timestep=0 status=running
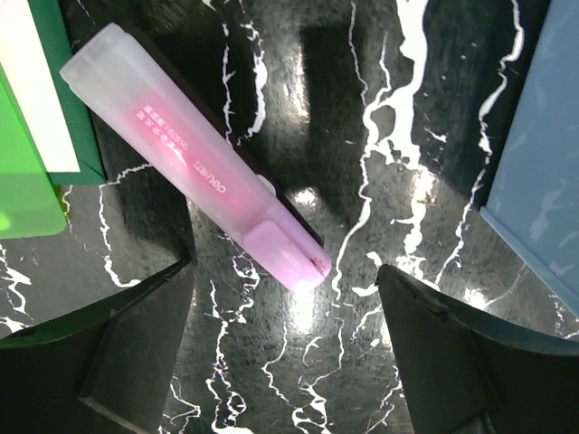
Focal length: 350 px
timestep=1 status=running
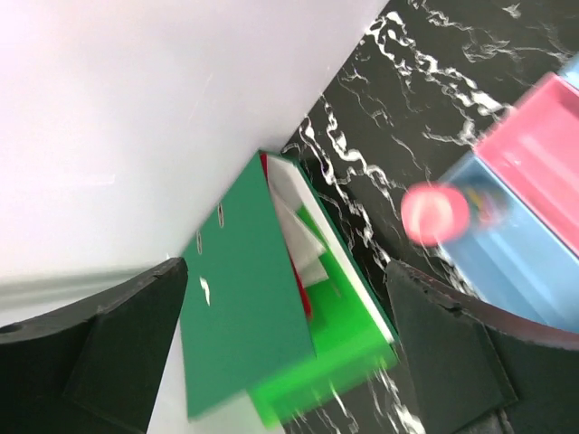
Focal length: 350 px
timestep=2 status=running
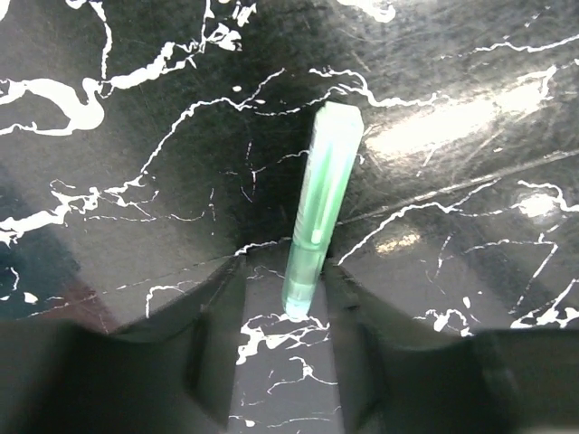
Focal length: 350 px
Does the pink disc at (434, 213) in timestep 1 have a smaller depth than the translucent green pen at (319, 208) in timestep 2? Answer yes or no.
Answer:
no
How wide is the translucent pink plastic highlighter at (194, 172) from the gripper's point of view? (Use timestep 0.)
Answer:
2.3 centimetres
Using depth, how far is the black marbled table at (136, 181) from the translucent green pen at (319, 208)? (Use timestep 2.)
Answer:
7.3 centimetres
